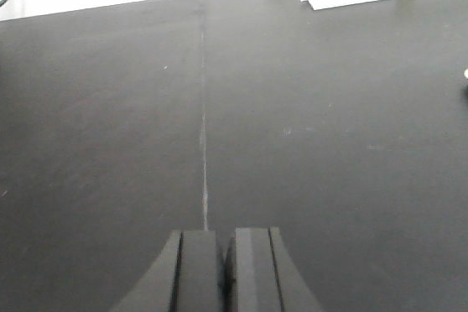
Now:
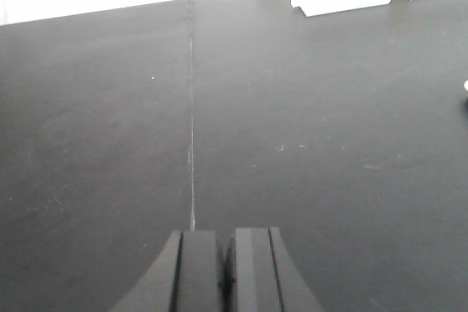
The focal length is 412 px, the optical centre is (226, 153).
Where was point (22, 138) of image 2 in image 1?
[43, 122]
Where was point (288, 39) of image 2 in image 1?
[296, 31]
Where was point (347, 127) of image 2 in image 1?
[352, 112]
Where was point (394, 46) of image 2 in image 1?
[399, 38]
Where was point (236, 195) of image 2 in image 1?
[246, 172]
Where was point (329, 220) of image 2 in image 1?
[333, 194]
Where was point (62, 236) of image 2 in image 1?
[84, 208]
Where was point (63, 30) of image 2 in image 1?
[78, 23]
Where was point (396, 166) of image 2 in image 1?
[397, 147]
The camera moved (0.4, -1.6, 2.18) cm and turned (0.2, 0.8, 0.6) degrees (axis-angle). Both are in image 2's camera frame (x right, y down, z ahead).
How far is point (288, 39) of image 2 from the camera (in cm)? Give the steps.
Match in image 1: (296, 31)
Lens distortion: small
With the camera's turn undone = (296, 31) rotated by (-0.2, -0.8, -0.6) degrees = (289, 32)
Parallax in y = 32 - 39 = -7 px, too small to triangulate
Depth ≈ 57.1 cm
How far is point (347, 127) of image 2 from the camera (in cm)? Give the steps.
Match in image 1: (352, 112)
Lens distortion: small
With the camera's turn undone = (352, 112) rotated by (-0.2, -0.8, -0.6) degrees = (345, 112)
Parallax in y = 112 - 127 = -15 px
Pixels from centre = 112 - 153 = -41 px
Depth = (focal length × move down - pixels from centre × move ahead) / parallax = (412 × (-1.6) - (-41) × 2.18) / (-15) = (-659.2 - (-89.38)) / (-15) = -569.82 / (-15) = 38.0 cm
